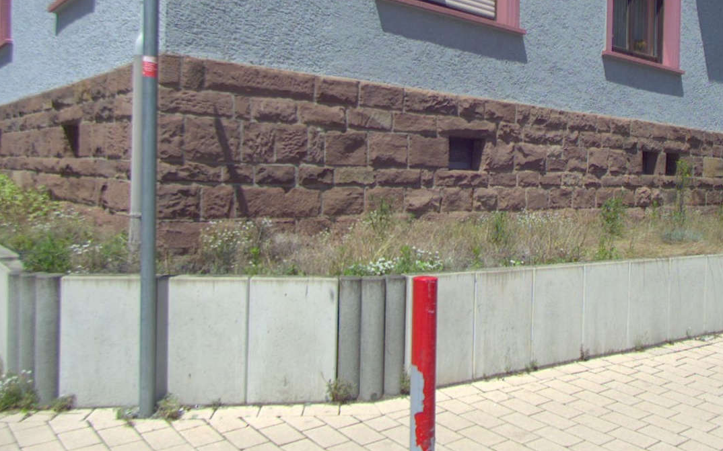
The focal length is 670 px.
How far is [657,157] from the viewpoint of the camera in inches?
344

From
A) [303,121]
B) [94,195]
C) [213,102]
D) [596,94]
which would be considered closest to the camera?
[213,102]

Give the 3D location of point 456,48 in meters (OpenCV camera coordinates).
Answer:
(0.94, -1.68, 6.44)

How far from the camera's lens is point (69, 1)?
695cm

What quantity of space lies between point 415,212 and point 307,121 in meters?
1.38

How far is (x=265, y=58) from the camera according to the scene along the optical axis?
526cm

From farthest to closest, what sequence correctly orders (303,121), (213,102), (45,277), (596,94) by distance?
(596,94), (303,121), (213,102), (45,277)

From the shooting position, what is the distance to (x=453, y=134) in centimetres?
668

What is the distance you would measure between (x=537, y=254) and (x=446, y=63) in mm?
2224

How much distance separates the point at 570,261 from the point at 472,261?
2.35 ft

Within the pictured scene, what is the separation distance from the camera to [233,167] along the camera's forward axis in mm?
5124

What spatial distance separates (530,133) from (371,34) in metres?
2.26

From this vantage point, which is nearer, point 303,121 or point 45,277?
point 45,277

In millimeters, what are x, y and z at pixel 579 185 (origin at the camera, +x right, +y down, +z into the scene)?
(2561, -446, 7616)

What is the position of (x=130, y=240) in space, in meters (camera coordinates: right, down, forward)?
(-1.61, 0.09, 4.97)

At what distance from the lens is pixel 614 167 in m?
8.05

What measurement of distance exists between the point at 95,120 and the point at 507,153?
3.92 metres

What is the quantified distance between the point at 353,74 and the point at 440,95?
98 cm

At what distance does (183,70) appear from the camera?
4869mm

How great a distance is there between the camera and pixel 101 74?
5933 millimetres

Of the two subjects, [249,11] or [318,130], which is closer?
[249,11]

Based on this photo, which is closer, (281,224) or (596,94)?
(281,224)

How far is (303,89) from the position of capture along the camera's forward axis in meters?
5.43
